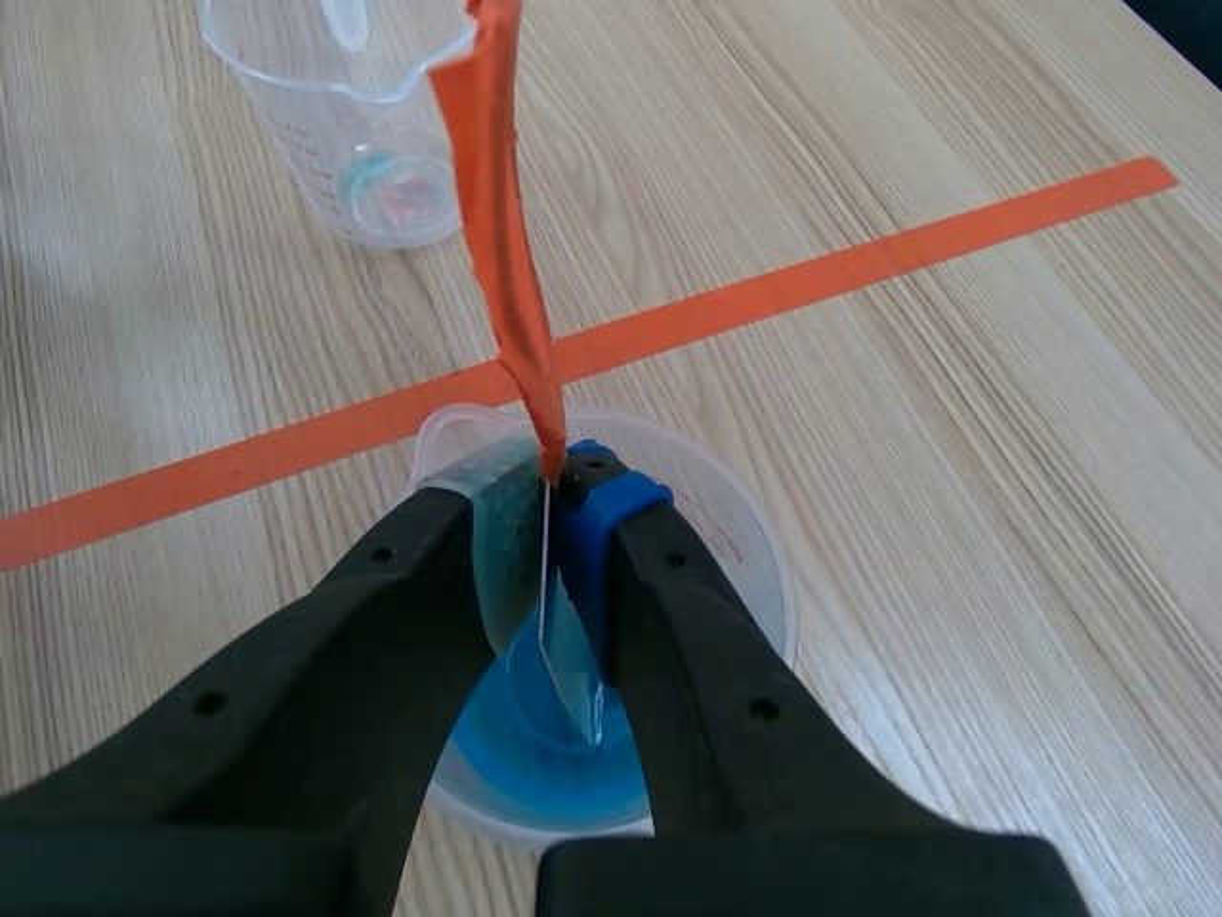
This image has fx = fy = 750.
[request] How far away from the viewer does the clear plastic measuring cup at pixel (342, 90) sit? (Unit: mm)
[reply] 221 mm
